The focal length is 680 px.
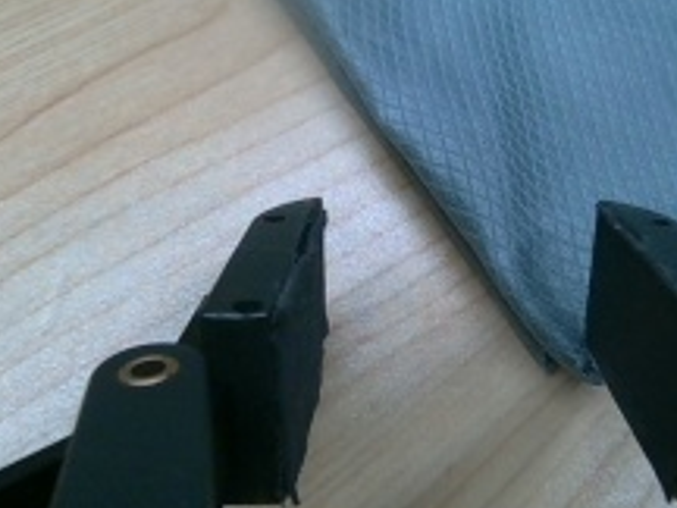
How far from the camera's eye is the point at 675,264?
0.073 meters

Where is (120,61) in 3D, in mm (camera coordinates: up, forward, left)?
(39, 138, 43)

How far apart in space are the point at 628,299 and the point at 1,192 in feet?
0.351

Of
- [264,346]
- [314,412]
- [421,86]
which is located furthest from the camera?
[421,86]

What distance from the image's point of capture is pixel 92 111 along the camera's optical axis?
13.3cm

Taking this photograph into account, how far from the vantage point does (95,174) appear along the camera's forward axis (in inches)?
5.02

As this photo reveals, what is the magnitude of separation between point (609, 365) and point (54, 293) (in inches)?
3.48

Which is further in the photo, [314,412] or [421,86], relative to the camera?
[421,86]

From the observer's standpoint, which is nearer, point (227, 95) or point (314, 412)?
point (314, 412)

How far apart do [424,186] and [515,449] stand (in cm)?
4.9

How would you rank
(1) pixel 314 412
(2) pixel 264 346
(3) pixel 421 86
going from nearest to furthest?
(2) pixel 264 346 → (1) pixel 314 412 → (3) pixel 421 86

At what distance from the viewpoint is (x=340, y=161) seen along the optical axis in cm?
12.8

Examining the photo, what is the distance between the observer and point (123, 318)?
11.6cm

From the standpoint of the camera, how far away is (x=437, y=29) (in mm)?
134

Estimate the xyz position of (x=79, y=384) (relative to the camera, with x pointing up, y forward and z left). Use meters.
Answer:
(-0.020, 0.111, 0.040)

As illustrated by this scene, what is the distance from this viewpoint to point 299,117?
13.2 centimetres

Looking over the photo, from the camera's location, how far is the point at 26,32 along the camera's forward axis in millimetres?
142

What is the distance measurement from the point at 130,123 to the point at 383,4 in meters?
0.055

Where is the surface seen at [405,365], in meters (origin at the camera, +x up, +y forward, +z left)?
(-0.018, 0.112, -0.011)

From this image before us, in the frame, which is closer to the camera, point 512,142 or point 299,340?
point 299,340

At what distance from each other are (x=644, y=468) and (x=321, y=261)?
6.0 cm

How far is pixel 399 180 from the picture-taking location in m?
0.126

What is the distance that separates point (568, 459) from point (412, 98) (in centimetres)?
6.8
